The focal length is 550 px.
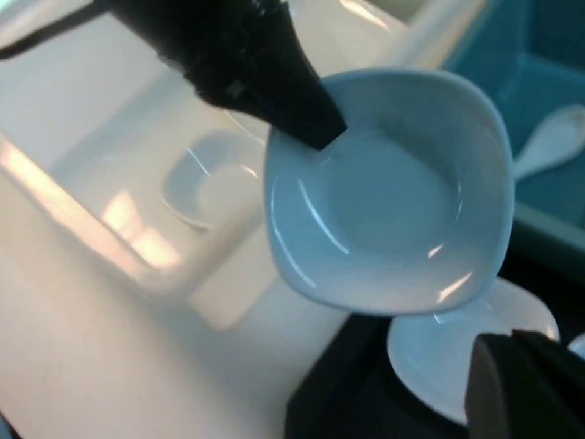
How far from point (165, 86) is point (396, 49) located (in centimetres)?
35.0

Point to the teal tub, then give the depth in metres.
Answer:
(577,250), 0.444 metres

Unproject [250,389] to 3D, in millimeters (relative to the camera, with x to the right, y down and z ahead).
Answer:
(-37, 150, 486)

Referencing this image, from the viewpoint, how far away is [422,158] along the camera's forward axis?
0.300 metres

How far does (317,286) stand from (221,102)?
108mm

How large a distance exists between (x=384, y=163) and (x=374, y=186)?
1.4 cm

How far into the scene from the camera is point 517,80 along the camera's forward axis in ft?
2.026

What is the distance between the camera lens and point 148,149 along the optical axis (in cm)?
66.9

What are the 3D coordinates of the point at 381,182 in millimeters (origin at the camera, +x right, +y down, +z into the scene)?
(50, -21, 309)

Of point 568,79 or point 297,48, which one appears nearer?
point 297,48

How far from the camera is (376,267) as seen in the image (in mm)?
303

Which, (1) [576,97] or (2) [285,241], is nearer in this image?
(2) [285,241]

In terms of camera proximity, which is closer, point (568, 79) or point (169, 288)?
point (169, 288)

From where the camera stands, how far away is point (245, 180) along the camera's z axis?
0.591m

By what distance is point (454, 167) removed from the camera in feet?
0.956

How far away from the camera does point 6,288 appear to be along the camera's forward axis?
602 millimetres

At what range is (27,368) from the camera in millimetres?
543
